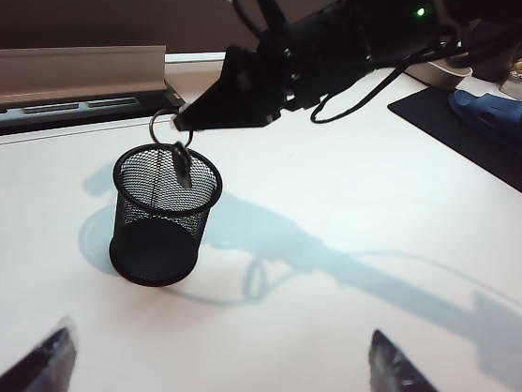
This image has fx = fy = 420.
* **remaining stroke from the gripper tips to the black basket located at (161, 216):** 21.1 centimeters
* **left/right shift for the black basket:** 7.0 centimeters left
